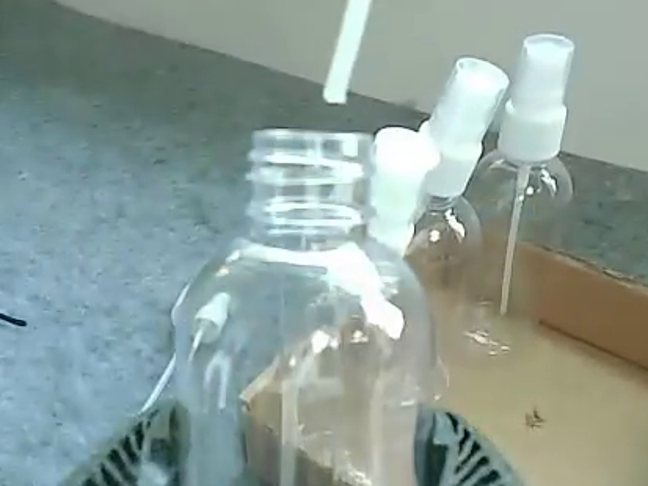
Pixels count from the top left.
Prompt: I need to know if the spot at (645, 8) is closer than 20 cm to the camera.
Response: no

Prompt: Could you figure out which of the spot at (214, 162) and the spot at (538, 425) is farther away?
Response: I'd go with the spot at (214, 162).

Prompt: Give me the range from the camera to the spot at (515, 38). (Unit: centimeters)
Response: Somewhere near 45.6 cm.

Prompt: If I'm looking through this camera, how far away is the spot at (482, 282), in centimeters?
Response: It's roughly 30.9 cm from the lens.

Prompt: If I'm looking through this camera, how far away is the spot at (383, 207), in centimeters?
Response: The depth is 18.7 cm.

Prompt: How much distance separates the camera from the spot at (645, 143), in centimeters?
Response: Looks like 44.4 cm.

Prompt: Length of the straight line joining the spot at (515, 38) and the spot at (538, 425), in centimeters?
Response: It comes to 26.3 cm.

